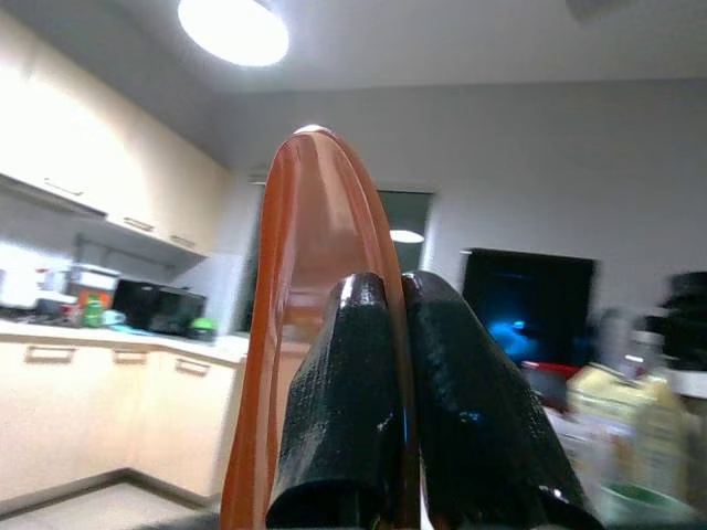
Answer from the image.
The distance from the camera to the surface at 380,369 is 0.064 metres.
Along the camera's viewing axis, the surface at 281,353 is 0.178 metres out.
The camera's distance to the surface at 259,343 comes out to 0.188 metres.
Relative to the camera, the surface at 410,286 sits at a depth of 0.085 metres.
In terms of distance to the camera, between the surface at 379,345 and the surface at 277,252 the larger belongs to the surface at 277,252.
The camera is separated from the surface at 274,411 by 0.175 metres.
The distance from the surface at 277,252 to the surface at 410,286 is 0.107 metres.
